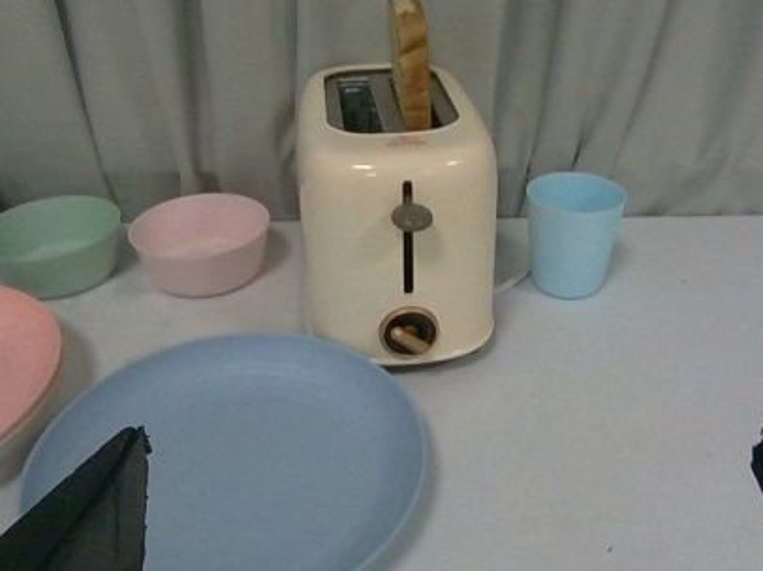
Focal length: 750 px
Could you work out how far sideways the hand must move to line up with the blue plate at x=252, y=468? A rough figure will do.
7 cm to the left or so.
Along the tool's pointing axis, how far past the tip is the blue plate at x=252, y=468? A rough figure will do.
25 cm along the approach axis.
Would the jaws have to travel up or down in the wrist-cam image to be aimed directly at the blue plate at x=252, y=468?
Down in the wrist-cam view.
